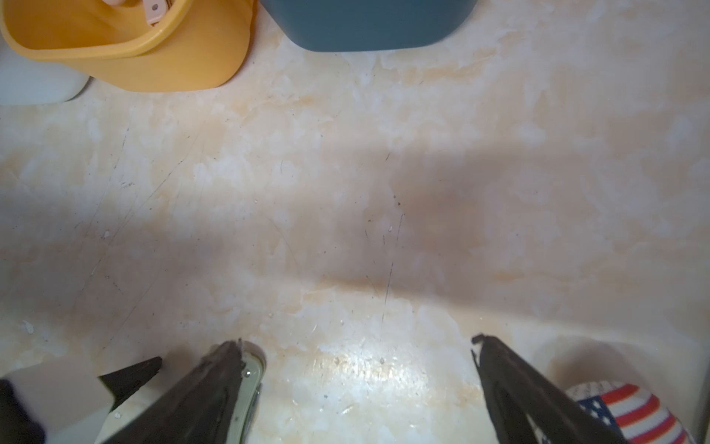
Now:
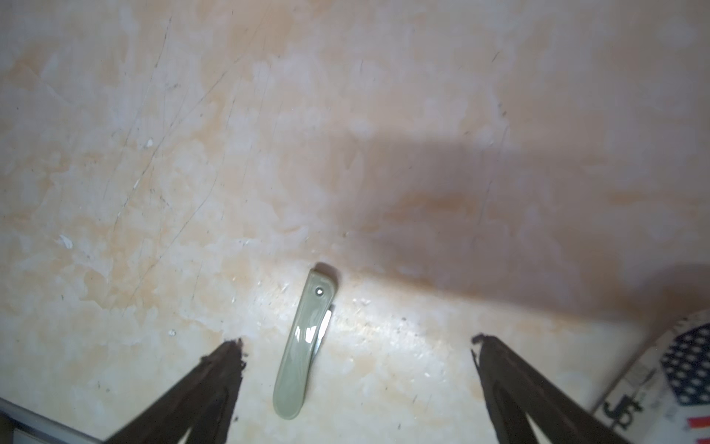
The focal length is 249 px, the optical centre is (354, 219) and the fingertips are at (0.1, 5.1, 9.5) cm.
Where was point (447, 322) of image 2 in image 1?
[364, 399]
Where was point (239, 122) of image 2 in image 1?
[181, 214]
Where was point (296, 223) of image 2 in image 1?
[228, 305]
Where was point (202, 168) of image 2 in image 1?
[150, 255]
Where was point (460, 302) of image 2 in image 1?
[375, 378]
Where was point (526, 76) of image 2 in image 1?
[413, 172]
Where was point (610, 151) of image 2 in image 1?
[489, 234]
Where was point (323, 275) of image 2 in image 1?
[251, 356]
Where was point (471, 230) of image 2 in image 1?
[379, 308]
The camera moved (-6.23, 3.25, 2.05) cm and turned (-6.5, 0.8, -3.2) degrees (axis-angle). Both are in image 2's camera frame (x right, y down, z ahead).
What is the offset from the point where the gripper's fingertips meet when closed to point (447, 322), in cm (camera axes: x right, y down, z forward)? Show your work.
Same point in image 1: (364, 399)
Lens distortion: small
With the camera's turn undone = (364, 399) rotated by (6.5, -0.8, 3.2) degrees = (351, 359)
Parallax in x = 351 − 447 = -96 px
Pixels from centre = 351 − 354 = -3 px
Depth = (focal length × move right − pixels from centre × move ahead) ÷ parallax = (249 × (-6.23) − (-3) × 2.05) ÷ (-96) = (-1551.27 − (-6.15)) ÷ (-96) = -1545.12 ÷ (-96) = 16.1 cm
Right of the camera ≈ 5.9 cm
Down from the camera ≈ 6.2 cm
From the fingertips = (right, down, depth) − fingertips = (5.9, 6.2, 16.1) − (0.1, 5.1, 9.5) = (5.8, 1.1, 6.6) cm
Between the fingers? no
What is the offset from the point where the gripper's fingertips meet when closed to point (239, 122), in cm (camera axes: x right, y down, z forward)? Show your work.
Same point in image 1: (181, 214)
Lens distortion: small
With the camera's turn undone = (181, 214) rotated by (6.5, -0.8, 3.2) degrees = (175, 175)
Parallax in x = 175 − 239 = -64 px
Pixels from centre = 175 − 354 = -179 px
Depth = (focal length × move right − pixels from centre × move ahead) ÷ parallax = (249 × (-6.23) − (-179) × 2.05) ÷ (-64) = (-1551.27 − (-366.95)) ÷ (-64) = -1184.32 ÷ (-64) = 18.5 cm
Right of the camera ≈ -8.6 cm
Down from the camera ≈ -6.7 cm
From the fingertips = (right, down, depth) − fingertips = (-8.6, -6.7, 18.5) − (0.1, 5.1, 9.5) = (-8.7, -11.8, 9.0) cm
Between the fingers? no
